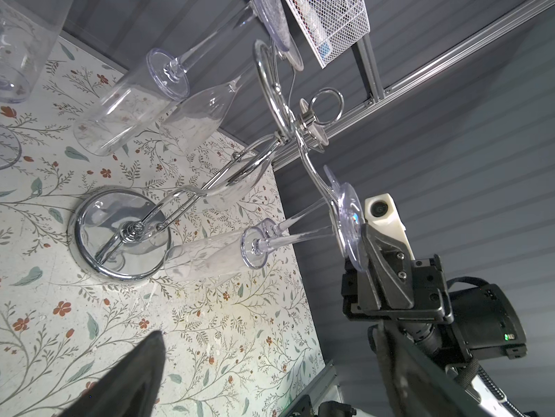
Distance of the point at 218,189 relative to the point at 26,115 (centimeters)? Format: JSON
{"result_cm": 31.7}
depth of the point at 96,214
I need it in centimeters. Format: JSON
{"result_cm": 33.7}
Of the point at 506,54 and the point at 26,115, which sits deeper in the scene? Format: JSON
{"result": "point at 506,54"}
